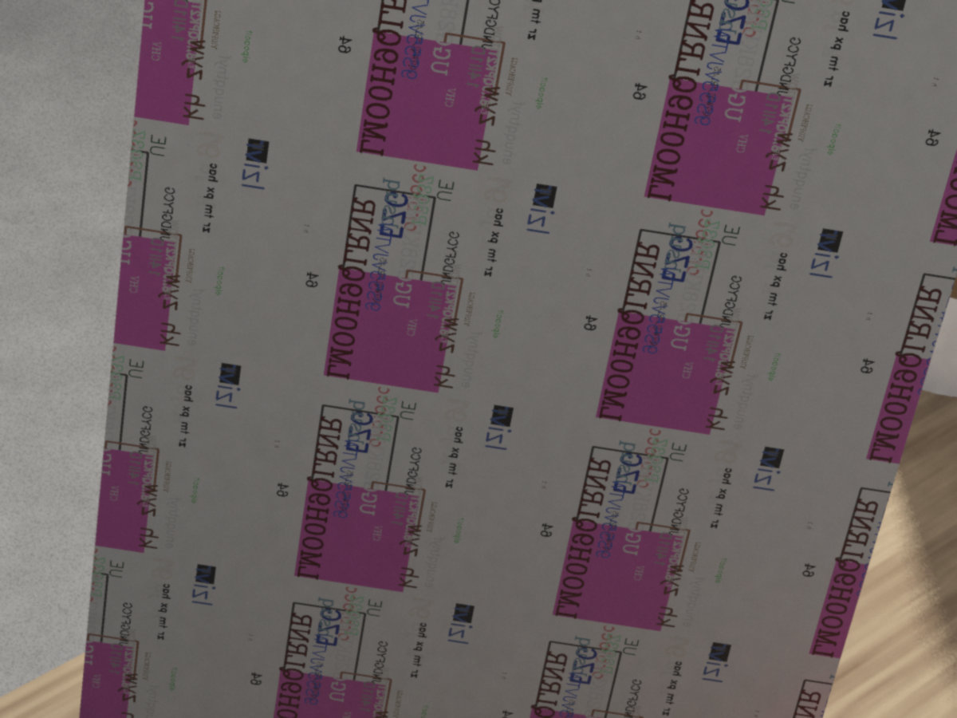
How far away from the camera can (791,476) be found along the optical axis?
75.8 centimetres

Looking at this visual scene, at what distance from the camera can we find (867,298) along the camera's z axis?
0.723m

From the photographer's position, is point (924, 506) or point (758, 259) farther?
point (924, 506)

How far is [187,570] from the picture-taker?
0.790 metres

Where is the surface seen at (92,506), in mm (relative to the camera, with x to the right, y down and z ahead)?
(-254, 98, 2072)

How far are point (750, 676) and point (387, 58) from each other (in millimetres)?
203

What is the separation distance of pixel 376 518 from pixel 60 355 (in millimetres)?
1438

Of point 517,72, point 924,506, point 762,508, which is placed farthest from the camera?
point 924,506

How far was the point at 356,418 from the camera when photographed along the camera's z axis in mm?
755

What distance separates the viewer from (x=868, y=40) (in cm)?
68.0

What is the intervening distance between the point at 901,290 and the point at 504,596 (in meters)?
0.136

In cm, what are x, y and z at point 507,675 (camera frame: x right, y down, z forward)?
(0.7, 8.1, 80.5)

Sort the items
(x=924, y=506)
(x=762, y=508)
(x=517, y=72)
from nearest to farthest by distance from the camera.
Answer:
(x=517, y=72)
(x=762, y=508)
(x=924, y=506)

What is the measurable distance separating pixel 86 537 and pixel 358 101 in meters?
1.381

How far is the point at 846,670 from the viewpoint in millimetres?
951

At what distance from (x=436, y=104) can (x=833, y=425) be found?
0.128 m

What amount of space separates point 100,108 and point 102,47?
3.29 inches

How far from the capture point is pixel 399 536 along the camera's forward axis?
0.778 metres

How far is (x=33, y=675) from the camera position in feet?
6.384

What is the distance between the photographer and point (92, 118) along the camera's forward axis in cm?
241.1

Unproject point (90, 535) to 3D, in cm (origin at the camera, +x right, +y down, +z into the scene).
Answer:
(-25.3, 11.5, 205.0)

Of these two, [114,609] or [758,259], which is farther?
[114,609]

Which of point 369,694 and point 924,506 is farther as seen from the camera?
point 924,506
